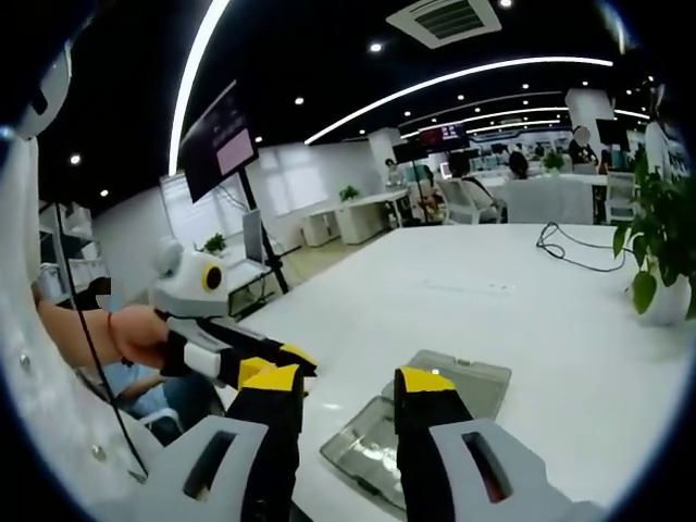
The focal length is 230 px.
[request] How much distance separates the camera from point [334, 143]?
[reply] Depth: 19.1ft.
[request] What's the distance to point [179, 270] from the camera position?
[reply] About 0.6ft from the camera.
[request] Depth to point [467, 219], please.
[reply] 5.9ft.
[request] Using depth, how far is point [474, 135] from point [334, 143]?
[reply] It comes to 13.9ft.
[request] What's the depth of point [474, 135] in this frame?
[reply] Point [474, 135] sits about 17.5ft away.
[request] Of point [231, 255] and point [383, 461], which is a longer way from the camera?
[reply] Point [231, 255] is further.
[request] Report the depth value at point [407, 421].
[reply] Maybe 0.2ft.
